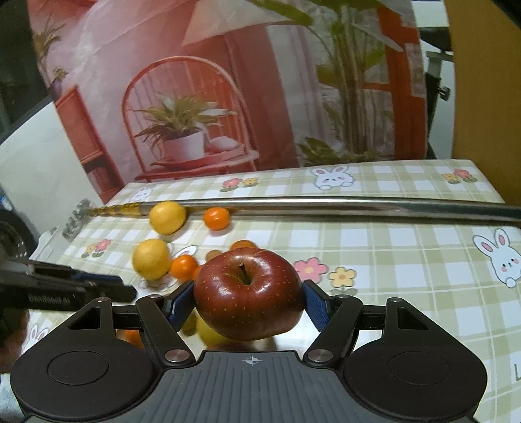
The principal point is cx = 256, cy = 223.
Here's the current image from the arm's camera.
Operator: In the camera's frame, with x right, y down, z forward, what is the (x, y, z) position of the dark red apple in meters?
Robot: (0.000, 0.031, 0.114)
